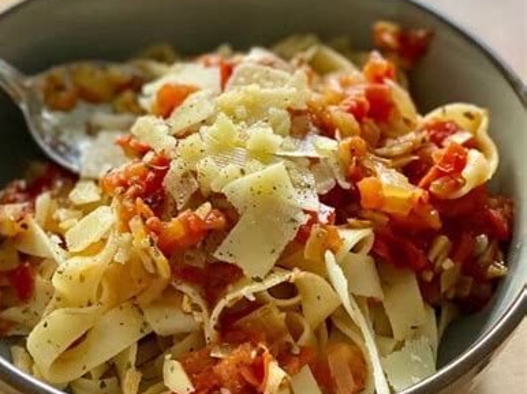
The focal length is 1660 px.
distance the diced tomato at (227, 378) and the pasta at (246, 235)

About 4.0 centimetres

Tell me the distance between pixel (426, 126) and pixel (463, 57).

About 3.2 centimetres

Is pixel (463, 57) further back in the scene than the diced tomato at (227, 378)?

Yes

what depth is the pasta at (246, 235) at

About 45.6 centimetres

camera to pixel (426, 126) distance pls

About 50.6 centimetres

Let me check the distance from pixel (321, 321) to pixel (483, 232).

About 5.5 centimetres

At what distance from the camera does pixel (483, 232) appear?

About 48.0 centimetres

